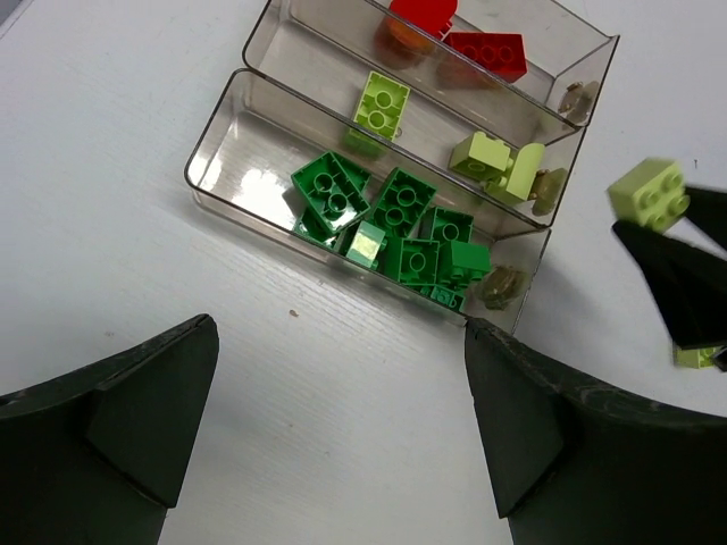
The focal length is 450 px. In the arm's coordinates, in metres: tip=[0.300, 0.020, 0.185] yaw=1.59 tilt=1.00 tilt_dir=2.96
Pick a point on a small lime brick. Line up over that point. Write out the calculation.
Small lime brick: at (648, 198)
Where the gripper would land: (275, 320)
Offset right in the picture: about 0.177 m
Offset up in the picture: about 0.067 m
Picture right, in the arm's axes = (cos(yaw), sin(yaw)) = (cos(1.59), sin(1.59)) = (-0.019, 1.000)
Picture up, in the arm's axes = (-sin(yaw), cos(yaw)) = (-1.000, -0.019)
Move = offset right * picture right + offset up * picture up = 0.177 * (-0.019, 1.000) + 0.067 * (-1.000, -0.019) = (-0.070, 0.176) m
Target = tip + move = (0.300, 0.020) + (-0.070, 0.176) = (0.230, 0.196) m
Length of the move = sqrt((-0.070)^2 + 0.176^2) = 0.189 m
Lined up to begin with (within 0.02 m)? 0.189 >= 0.02, so no
